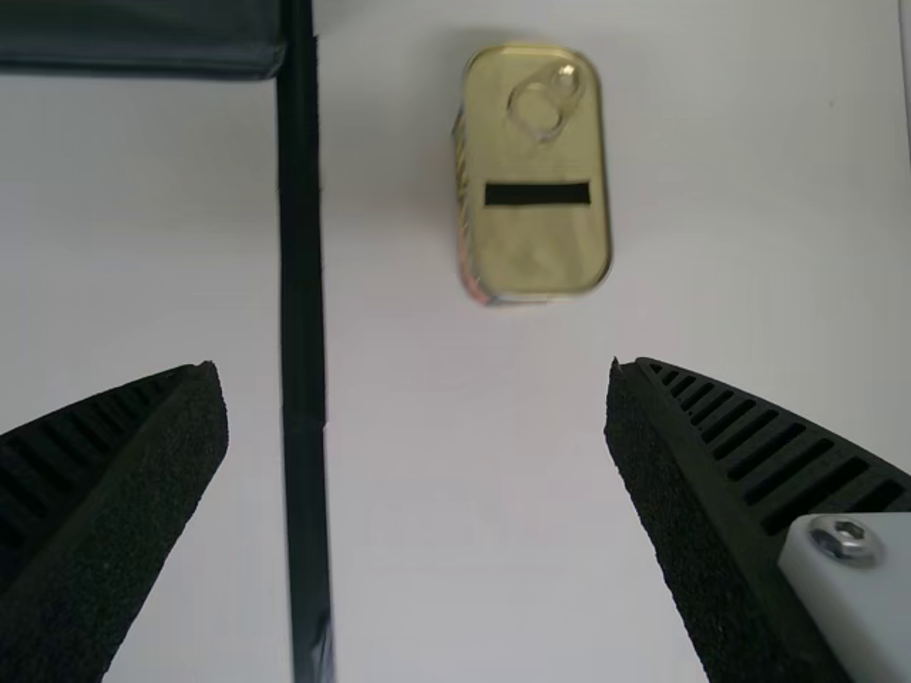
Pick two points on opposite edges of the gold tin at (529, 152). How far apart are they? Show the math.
Actual size ≈ 10.3 cm
Edge pixels: (524, 44), (537, 301)
Size in pixels = sqrt((537 - 524)^2 + (301 - 44)^2) = 257 px
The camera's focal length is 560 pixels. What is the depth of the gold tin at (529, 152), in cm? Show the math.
Distance = focal length * actual size / size in pixels = 560 * 10.3 / 257 = 22.4 cm
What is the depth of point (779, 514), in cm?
7.1
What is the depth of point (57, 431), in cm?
8.7
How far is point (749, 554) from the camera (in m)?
0.07
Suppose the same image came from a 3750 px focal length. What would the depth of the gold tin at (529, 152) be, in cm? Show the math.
Distance = focal length * actual size / size in pixels = 3750 * 10.3 / 257 = 150.3 cm
